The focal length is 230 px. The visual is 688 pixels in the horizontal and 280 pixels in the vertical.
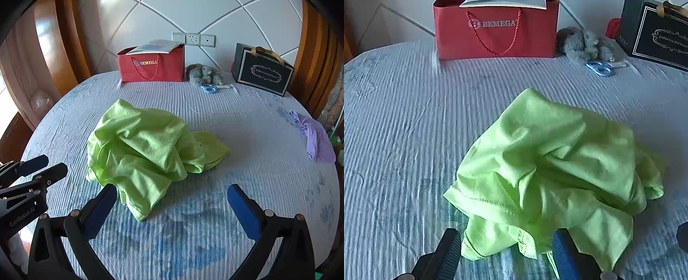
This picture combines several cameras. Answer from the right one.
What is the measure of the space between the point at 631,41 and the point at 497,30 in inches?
15.17

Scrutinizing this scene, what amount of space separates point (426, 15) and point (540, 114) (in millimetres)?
771

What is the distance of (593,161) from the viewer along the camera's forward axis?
0.239 metres

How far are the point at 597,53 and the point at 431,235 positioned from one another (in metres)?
0.545

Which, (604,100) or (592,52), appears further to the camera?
(592,52)

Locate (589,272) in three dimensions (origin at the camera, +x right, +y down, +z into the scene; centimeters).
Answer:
(3.0, 5.1, 7.8)

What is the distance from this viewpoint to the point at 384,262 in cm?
22.1

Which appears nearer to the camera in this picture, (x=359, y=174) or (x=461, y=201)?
(x=461, y=201)

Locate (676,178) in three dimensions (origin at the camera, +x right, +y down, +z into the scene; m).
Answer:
(0.266, 0.053, 0.317)

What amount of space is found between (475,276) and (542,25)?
485 millimetres

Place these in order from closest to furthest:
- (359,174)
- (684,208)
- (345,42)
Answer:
(684,208), (359,174), (345,42)

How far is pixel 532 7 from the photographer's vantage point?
39.9cm

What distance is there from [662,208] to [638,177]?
95mm

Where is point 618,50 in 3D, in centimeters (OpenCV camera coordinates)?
(30.5, -27.6, 61.8)

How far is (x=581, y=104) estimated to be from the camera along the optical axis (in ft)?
1.391

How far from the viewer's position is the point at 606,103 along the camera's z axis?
1.420 feet

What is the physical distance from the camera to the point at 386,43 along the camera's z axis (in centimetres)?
79.5

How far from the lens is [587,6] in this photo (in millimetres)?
774

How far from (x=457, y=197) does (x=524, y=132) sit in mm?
103

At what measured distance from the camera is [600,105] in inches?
16.73

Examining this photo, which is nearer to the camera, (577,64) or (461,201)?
(461,201)

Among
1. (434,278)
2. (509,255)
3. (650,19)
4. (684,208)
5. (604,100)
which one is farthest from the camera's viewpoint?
(650,19)

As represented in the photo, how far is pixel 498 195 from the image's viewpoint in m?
0.213
